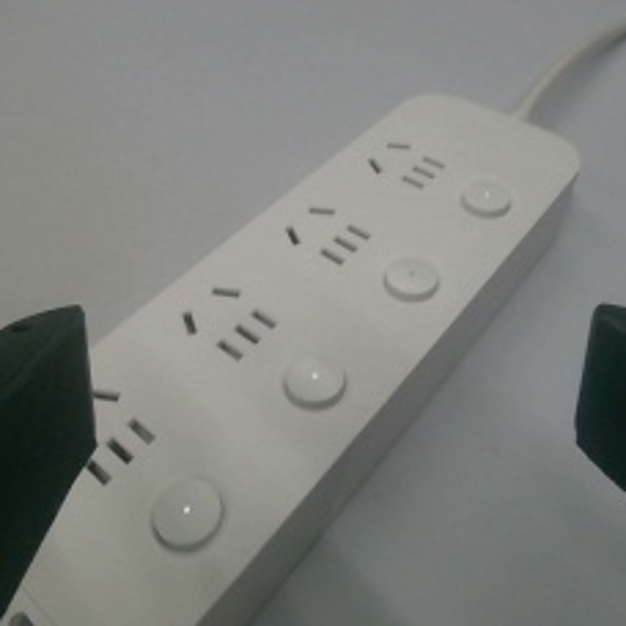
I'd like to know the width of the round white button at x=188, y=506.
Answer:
about 1.4 cm
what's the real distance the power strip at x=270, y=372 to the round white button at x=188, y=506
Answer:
about 3.8 cm
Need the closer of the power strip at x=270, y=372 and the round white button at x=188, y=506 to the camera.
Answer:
the round white button
